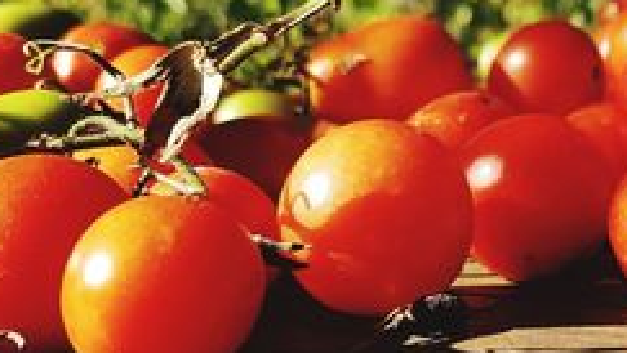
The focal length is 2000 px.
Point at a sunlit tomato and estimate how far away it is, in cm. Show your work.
Location: (161, 292)
Edges: (73, 346), (248, 238)
Size in the image = √((248 - 73)² + (346 - 238)²) = 206 px
Real size ≈ 2.5 cm
Depth = focal length × real size / size in the image = 2000 × 2.5 / 206 = 24.3 cm
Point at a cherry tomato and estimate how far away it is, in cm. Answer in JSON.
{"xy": [14, 246], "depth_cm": 25.3}
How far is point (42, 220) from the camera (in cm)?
25.5
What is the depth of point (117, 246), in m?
0.240
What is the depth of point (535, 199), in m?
0.297
